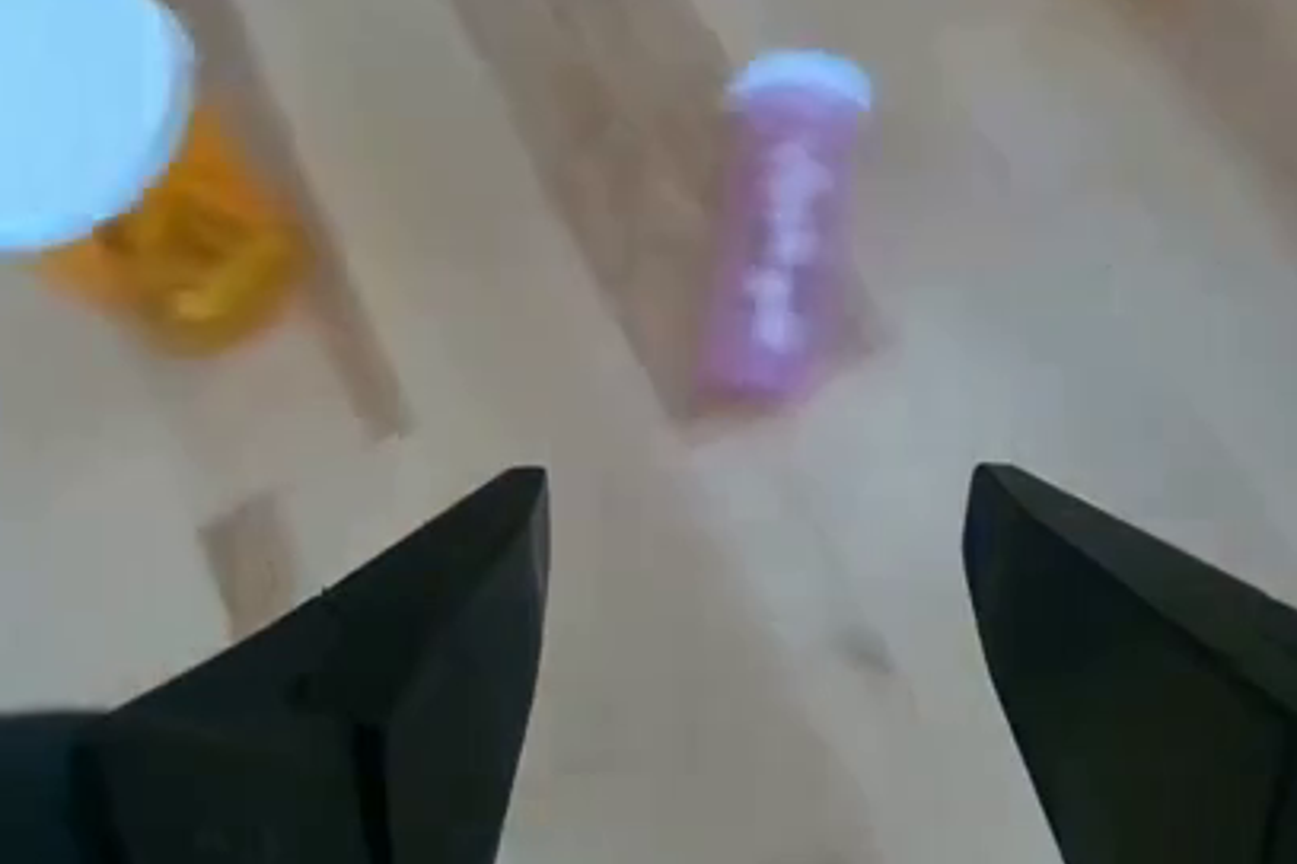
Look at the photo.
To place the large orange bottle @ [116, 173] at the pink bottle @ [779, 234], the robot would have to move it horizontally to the right in the image.
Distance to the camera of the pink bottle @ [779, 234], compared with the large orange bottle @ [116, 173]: farther.
